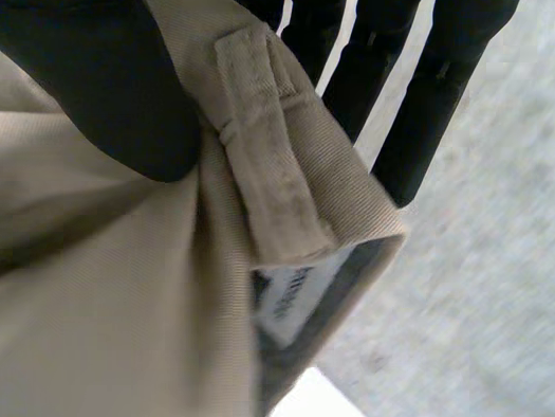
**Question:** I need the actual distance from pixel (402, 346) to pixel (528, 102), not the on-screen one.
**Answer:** About 0.359 m.

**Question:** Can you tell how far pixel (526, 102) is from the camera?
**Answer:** Around 0.532 m.

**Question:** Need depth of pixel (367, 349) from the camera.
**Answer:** Somewhere near 0.596 m.

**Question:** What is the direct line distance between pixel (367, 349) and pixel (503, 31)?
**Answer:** Just about 0.466 m.

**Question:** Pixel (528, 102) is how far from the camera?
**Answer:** Roughly 0.532 m.

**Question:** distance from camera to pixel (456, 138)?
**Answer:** Approximately 0.563 m.

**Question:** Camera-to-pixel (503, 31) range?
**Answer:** 0.544 m from the camera.

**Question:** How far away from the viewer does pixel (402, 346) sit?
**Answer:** Maybe 0.579 m.

